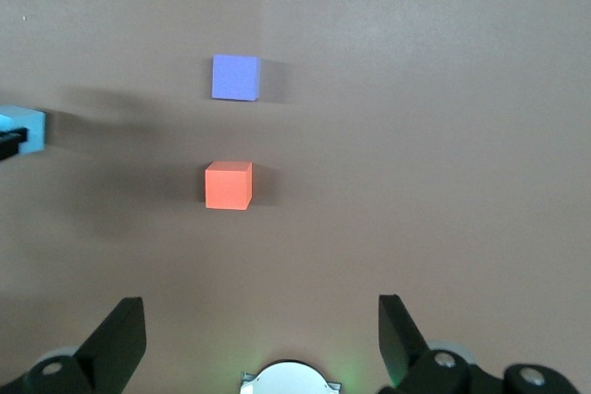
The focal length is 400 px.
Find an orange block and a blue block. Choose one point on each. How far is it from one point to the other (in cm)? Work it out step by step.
Orange block: pixel (227, 177), depth: about 59.1 cm
Blue block: pixel (236, 74), depth: about 55.8 cm
Offset across the image: about 14.7 cm
Depth offset = 59.1 - 55.8 = 3.3 cm
Distance = sqrt(offset across the image^2 + depth offset^2) = sqrt(14.7^2 + 3.3^2) = 15.1 cm
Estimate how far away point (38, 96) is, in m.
0.644
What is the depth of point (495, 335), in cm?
69.5
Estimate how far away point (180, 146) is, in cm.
65.0
